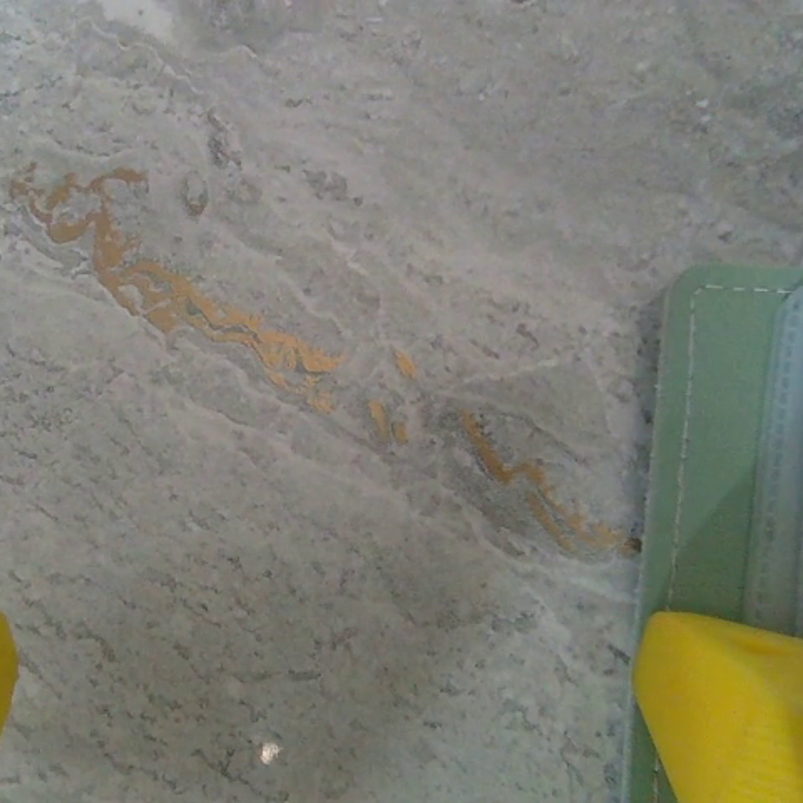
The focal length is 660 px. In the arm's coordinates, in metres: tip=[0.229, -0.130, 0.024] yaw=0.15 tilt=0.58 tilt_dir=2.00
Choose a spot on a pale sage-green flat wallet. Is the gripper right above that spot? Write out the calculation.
Pale sage-green flat wallet: pixel (711, 502)
Where the gripper would land: (340, 629)
Offset right in the picture ≈ 0.055 m
Offset up in the picture ≈ 0.020 m
Picture right, in the arm's axes = (cos(yaw), sin(yaw)) = (cos(0.15), sin(0.15)) = (0.989, 0.149)
Picture up, in the arm's axes = (-sin(yaw), cos(yaw)) = (-0.149, 0.989)
Move = offset right · picture right + offset up · picture up = 0.055 · (0.989, 0.149) + 0.020 · (-0.149, 0.989) = (0.051, 0.028) m
Goal = tip + move = (0.229, -0.130) + (0.051, 0.028) = (0.280, -0.102) m
Distance to move = √(0.051² + 0.028²) = 0.058 m
Lined up (within 0.02 m)? 0.058 ≥ 0.02, so no
